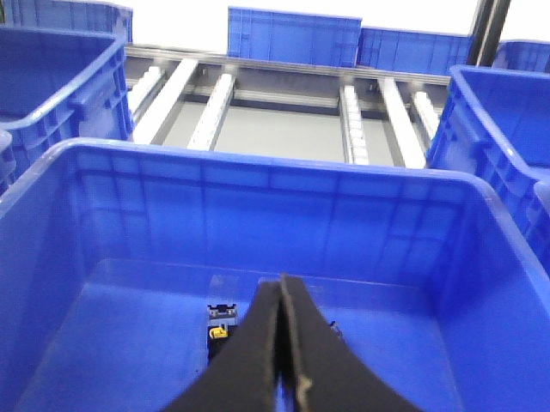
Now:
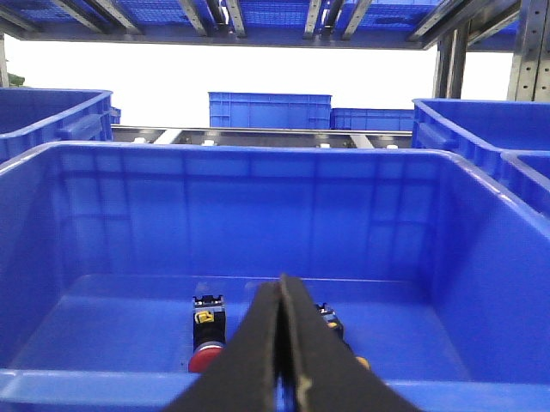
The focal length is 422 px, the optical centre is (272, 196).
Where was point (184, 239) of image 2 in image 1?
[200, 236]
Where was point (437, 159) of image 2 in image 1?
[466, 185]
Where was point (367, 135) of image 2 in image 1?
[396, 79]
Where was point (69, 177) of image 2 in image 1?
[85, 174]
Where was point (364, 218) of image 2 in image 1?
[382, 232]
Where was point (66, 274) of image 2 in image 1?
[87, 262]
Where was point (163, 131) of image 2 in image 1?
[178, 63]
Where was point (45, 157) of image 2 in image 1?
[61, 159]
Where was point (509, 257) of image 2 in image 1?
[521, 329]
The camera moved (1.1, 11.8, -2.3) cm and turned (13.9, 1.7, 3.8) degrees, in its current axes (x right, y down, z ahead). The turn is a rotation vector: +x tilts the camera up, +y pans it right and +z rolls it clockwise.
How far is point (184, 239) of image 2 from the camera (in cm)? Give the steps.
Same point in image 1: (200, 236)
Lens distortion: small
Without the rotation = (200, 236) rotated by (-13.9, -1.7, -3.8) degrees = (189, 350)
Shift in y = 350 − 239 = 111 px
Pixels from centre = 350 − 196 = 154 px
Depth = (focal length × move down − pixels from centre × move ahead) / shift = (422 × 11.8 − 154 × (-2.3)) / 111 = (4979.6 − (-354.2)) / 111 = 5333.8 / 111 = 48.1 cm
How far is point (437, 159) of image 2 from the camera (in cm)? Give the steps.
Same point in image 1: (466, 185)
Lens distortion: small
Without the rotation = (466, 185) rotated by (-13.9, -1.7, -3.8) degrees = (457, 276)
Shift in y = 276 − 159 = 117 px
Pixels from centre = 276 − 196 = 80 px
Depth = (focal length × move down − pixels from centre × move ahead) / shift = (422 × 11.8 − 80 × (-2.3)) / 117 = (4979.6 − (-184)) / 117 = 5163.6 / 117 = 44.1 cm
